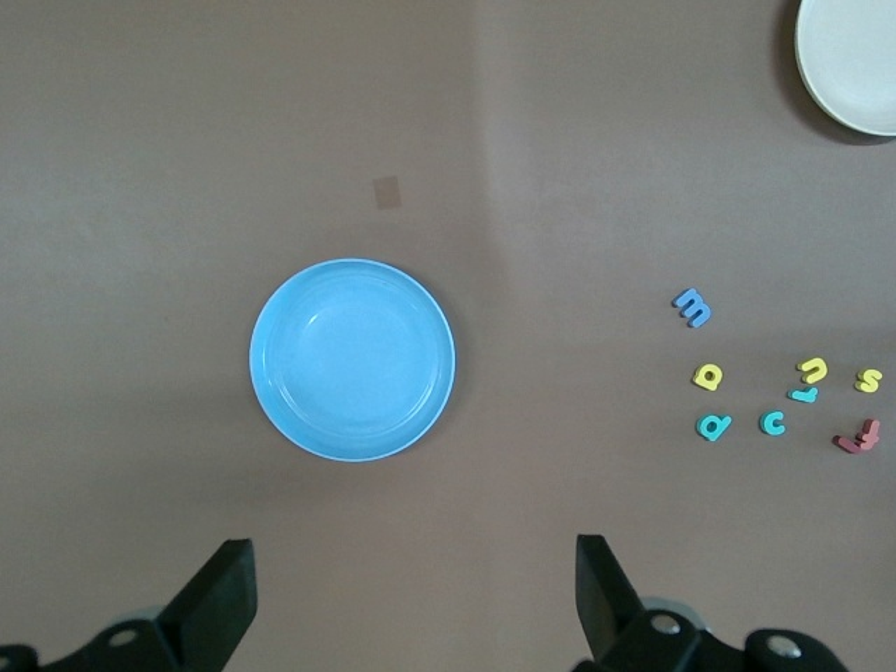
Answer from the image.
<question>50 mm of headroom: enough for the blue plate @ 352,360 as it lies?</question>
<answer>yes</answer>
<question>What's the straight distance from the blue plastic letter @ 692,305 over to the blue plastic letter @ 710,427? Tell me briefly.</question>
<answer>Roughly 130 mm.</answer>
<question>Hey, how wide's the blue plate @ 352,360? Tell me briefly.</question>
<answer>Something like 197 mm.</answer>
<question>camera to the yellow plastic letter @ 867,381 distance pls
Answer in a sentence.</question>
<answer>Its depth is about 560 mm.</answer>
